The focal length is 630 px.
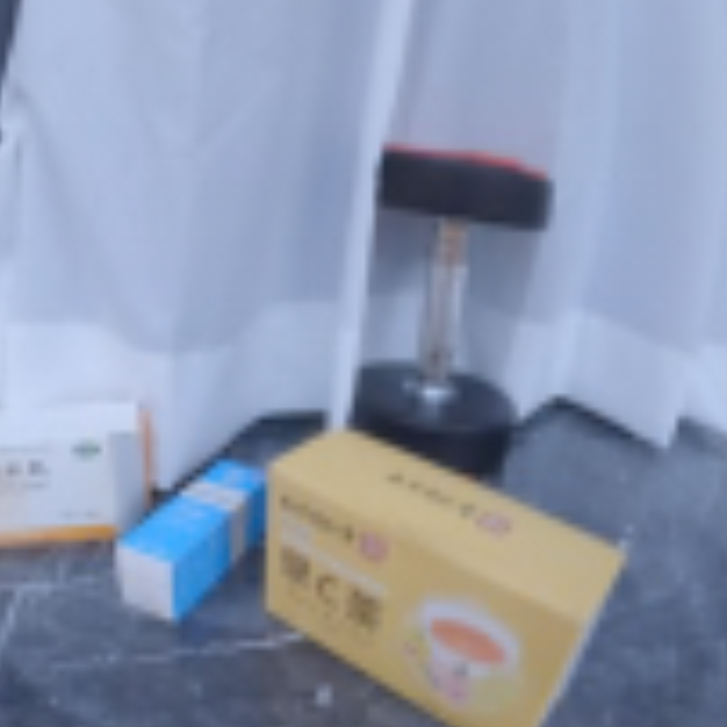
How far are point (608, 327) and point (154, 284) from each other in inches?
19.96

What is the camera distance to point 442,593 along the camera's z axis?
26.4 centimetres

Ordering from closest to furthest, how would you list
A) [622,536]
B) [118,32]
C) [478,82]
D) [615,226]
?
[118,32] < [622,536] < [478,82] < [615,226]

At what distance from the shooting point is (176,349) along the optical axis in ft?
1.300

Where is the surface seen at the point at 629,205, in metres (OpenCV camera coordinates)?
(0.294, -0.189, 0.635)

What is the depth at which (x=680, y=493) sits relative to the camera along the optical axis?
0.581 meters

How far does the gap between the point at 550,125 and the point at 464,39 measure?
0.363ft

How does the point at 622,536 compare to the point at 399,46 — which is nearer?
the point at 399,46

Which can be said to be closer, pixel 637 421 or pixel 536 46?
pixel 536 46

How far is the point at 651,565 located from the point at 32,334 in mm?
492

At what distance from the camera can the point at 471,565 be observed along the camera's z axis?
0.254 metres

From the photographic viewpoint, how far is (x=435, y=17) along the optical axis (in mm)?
520

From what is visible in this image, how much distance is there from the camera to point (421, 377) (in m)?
0.579

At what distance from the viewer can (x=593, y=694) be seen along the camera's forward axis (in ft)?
1.012

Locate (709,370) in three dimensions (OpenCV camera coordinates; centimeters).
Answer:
(44.9, -1.9, 73.0)

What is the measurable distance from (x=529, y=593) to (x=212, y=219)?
0.916 feet

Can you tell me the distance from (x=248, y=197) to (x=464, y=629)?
287 mm

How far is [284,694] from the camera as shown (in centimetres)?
28.4

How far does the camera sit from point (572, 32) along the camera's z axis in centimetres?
49.1

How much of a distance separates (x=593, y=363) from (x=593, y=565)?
47.9cm

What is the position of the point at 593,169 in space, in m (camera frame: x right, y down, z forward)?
(0.242, -0.214, 0.606)

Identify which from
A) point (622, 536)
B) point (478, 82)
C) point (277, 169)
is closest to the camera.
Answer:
point (277, 169)
